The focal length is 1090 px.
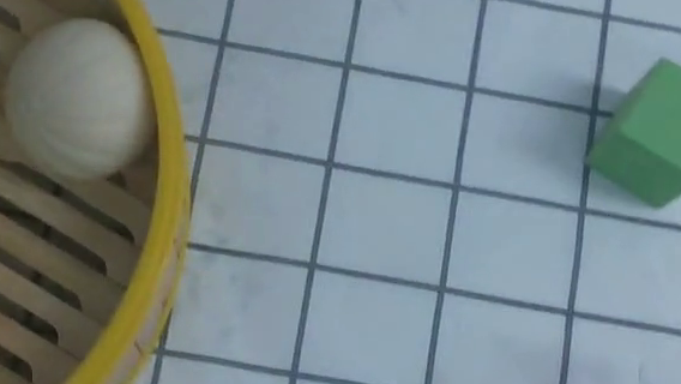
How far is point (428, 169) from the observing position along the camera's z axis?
41.1cm

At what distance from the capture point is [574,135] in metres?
0.42

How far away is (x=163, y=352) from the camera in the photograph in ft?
1.25

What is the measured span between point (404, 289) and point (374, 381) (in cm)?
3.5

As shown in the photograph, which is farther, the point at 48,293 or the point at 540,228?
the point at 540,228

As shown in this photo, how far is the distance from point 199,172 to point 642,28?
18.2 centimetres

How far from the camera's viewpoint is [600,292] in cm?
40.5

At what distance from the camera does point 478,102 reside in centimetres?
42.1

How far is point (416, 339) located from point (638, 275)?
0.09 meters

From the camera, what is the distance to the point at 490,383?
0.39 meters

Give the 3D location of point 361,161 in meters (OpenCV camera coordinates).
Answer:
(0.008, -0.011, 0.409)

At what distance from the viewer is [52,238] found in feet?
1.21

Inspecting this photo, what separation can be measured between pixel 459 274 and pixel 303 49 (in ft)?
0.34

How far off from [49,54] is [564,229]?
0.20 meters

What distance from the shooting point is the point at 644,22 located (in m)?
0.44

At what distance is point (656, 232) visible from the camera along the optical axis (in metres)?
0.41

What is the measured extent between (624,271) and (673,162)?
4.7cm

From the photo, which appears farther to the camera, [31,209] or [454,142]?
[454,142]

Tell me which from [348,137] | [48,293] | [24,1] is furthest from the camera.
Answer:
[348,137]

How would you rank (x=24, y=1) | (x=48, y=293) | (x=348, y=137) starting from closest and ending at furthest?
1. (x=48, y=293)
2. (x=24, y=1)
3. (x=348, y=137)

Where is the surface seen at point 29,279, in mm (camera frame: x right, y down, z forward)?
(-105, 29, 363)

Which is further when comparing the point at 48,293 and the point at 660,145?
the point at 660,145

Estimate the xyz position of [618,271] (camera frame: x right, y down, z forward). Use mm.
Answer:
(102, 30, 408)
